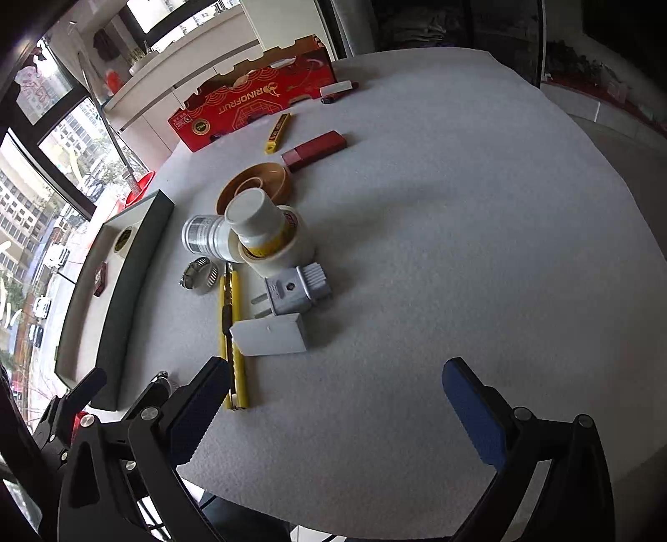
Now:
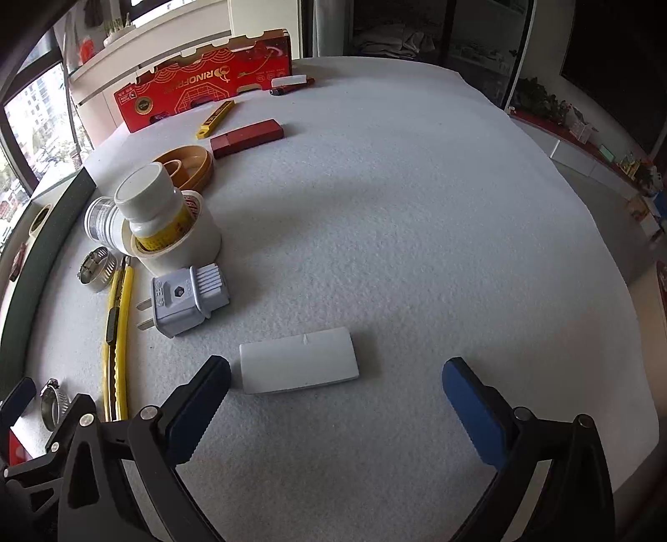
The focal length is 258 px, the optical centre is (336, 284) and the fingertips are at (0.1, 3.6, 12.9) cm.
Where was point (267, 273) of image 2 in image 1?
[357, 267]
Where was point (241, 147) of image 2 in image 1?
[312, 160]
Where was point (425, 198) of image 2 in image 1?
[481, 195]
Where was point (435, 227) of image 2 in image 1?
[493, 222]
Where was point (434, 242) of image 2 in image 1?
[495, 235]
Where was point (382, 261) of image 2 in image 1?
[452, 253]
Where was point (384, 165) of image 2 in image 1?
[440, 166]
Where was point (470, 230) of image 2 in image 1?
[523, 222]
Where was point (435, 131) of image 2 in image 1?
[481, 125]
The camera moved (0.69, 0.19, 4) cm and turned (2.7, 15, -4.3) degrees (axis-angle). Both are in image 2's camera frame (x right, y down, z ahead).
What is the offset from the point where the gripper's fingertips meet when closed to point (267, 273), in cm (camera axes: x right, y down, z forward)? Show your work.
In image 1: (357, 267)
Lens distortion: too large to triangulate
Depth by eye ≈ 13.7 cm
Right of the camera = (x - centre x) * depth / focal length = (267 - 336) * 13.7 / 258 = -3.7 cm
Down from the camera = (y - centre y) * depth / focal length = (273 - 284) * 13.7 / 258 = -0.6 cm
From the fingertips = (right, down, depth) - fingertips = (-3.7, -0.6, 13.7) - (0.1, 3.6, 12.9) = (-3.8, -4.2, 0.8) cm
Between the fingers? no
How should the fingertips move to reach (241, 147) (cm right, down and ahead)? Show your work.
In image 1: (312, 160)
Lens distortion: too large to triangulate
Depth by eye ≈ 19.7 cm
Right of the camera ≈ -8.6 cm
Down from the camera ≈ -12.4 cm
From the fingertips = (right, down, depth) - fingertips = (-8.6, -12.4, 19.7) - (0.1, 3.6, 12.9) = (-8.7, -16.0, 6.8) cm
Between the fingers? no
